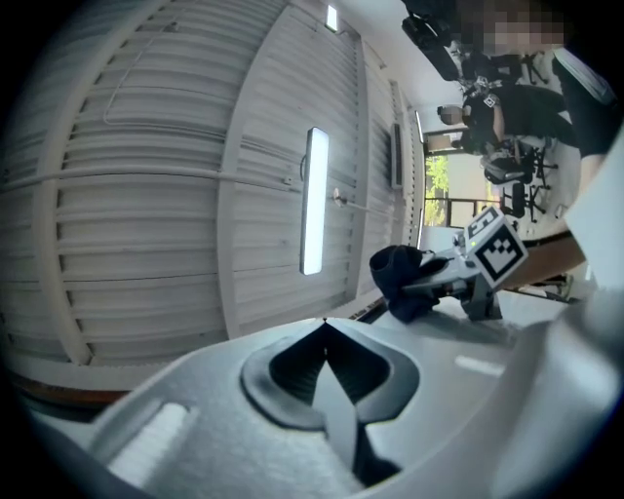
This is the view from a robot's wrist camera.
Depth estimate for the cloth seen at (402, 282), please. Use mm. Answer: Around 204 millimeters.
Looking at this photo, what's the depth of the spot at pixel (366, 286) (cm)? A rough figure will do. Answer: Around 244 centimeters.
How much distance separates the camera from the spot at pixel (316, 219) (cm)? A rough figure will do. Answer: Around 104 centimeters.
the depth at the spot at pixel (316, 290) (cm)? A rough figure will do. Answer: Around 177 centimeters.
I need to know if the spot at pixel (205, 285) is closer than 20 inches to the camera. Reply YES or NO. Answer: NO.
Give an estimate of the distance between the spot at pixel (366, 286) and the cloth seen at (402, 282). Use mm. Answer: Around 2415 millimeters.
